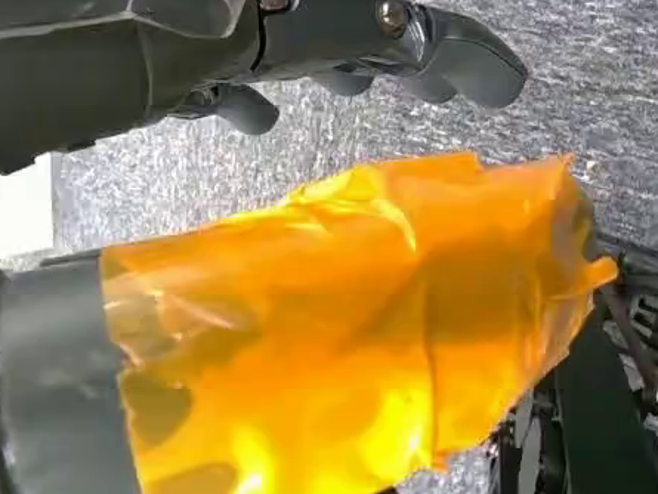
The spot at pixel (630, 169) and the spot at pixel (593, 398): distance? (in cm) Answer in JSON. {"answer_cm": 28.0}
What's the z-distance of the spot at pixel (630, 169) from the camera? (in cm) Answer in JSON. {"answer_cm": 55.0}
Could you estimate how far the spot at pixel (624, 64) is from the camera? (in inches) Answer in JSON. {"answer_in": 21.1}
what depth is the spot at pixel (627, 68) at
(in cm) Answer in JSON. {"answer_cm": 53.4}
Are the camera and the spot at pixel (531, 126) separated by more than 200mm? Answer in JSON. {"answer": true}
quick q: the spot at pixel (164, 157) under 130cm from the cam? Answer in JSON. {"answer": true}
